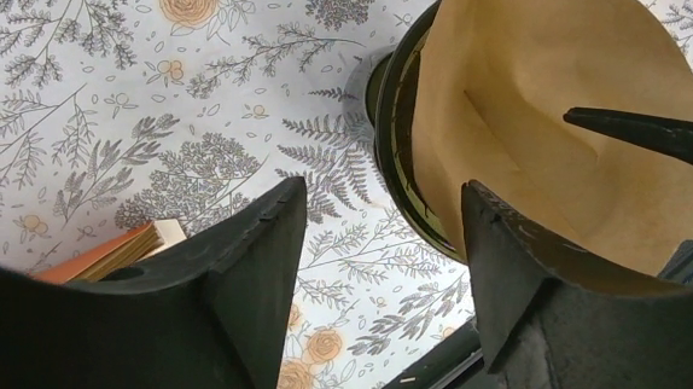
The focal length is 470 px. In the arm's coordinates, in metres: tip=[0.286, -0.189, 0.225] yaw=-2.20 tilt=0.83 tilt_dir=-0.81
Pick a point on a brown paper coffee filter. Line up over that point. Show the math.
Brown paper coffee filter: at (535, 38)
Where the gripper would land: (332, 136)
Error right in the picture ≈ 0.051 m
Error up in the picture ≈ 0.048 m
Picture right, in the arm's axes = (cos(yaw), sin(yaw)) = (cos(-2.20), sin(-2.20)) = (-0.589, -0.808)
Picture up, in the arm's axes = (-sin(yaw), cos(yaw)) = (0.808, -0.589)
Move = error right × picture right + error up × picture up = 0.051 × (-0.589, -0.808) + 0.048 × (0.808, -0.589) = (0.009, -0.069) m
New position = tip + move = (0.286, -0.189) + (0.009, -0.069) = (0.295, -0.258) m
Distance to move = √(0.009² + (-0.069)²) = 0.070 m
Lined up before moving (within 0.02 m)? 0.070 ≥ 0.02, so no
